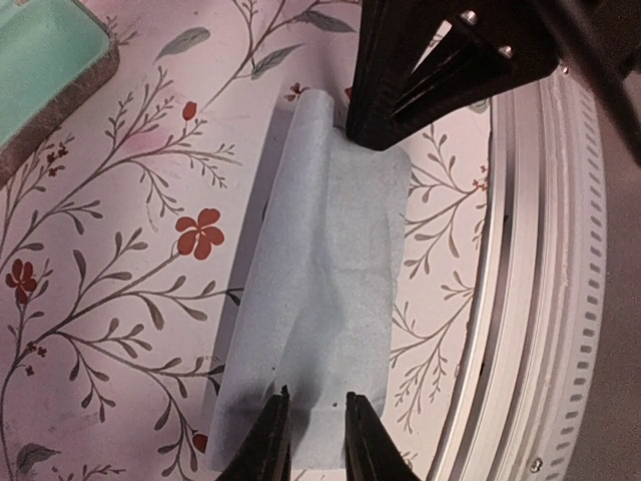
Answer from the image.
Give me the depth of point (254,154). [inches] About 4.9 in
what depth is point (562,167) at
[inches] About 7.0 in
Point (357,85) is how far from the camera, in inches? About 4.4 in
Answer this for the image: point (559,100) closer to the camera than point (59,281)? No
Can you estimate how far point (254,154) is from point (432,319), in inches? About 3.9 in
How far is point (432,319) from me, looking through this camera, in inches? About 5.4 in
